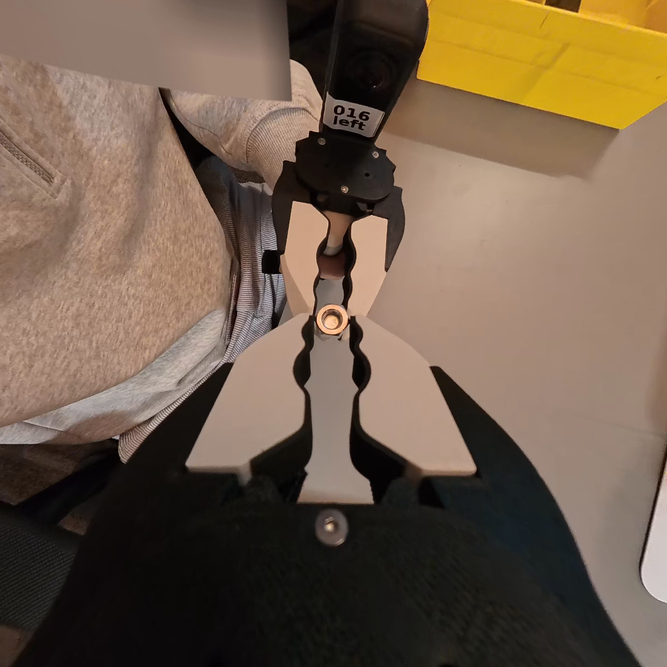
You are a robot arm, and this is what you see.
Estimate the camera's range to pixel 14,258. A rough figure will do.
Pixel 14,258 sits about 20 centimeters away.
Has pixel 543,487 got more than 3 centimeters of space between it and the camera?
yep
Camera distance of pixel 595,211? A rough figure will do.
It's about 35 centimeters away.
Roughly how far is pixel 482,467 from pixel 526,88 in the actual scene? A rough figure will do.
Roughly 45 centimeters in a straight line.
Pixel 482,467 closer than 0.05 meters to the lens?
nope
